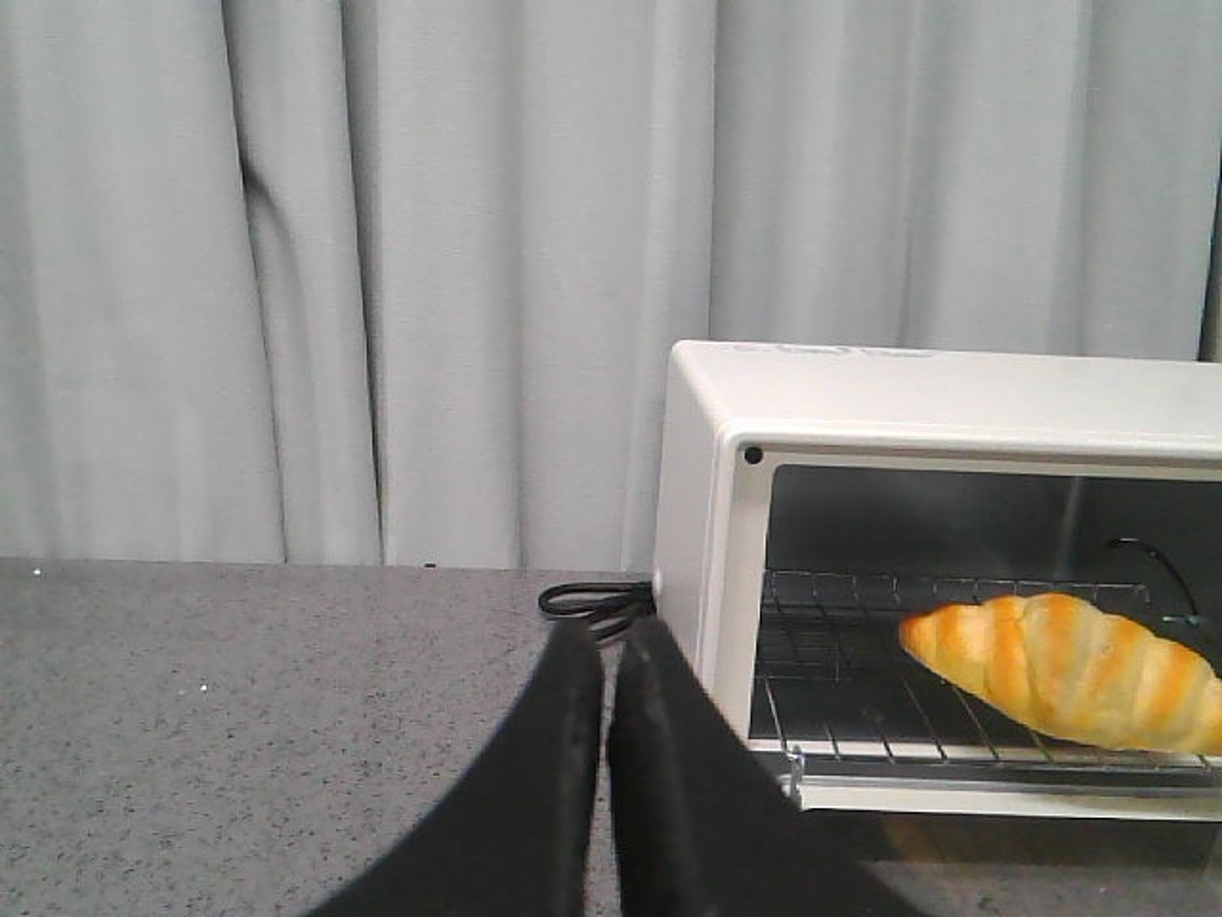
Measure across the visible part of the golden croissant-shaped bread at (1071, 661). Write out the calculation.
Actual size ≈ 6.1 cm
Endpoints: (1042, 733), (1094, 607)
Apparent size = √((1094 − 1042)² + (733 − 607)²) = 136 px
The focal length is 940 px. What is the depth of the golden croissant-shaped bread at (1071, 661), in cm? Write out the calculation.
Depth = focal length × actual size ÷ apparent size = 940 × 6.1 ÷ 136 = 42.2 cm
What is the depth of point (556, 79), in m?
0.656
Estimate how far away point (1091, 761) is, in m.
0.446
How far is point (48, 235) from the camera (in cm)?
66.7
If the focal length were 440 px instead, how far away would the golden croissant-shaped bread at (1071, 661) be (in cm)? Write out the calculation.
Depth = focal length × actual size ÷ apparent size = 440 × 6.1 ÷ 136 = 19.7 cm
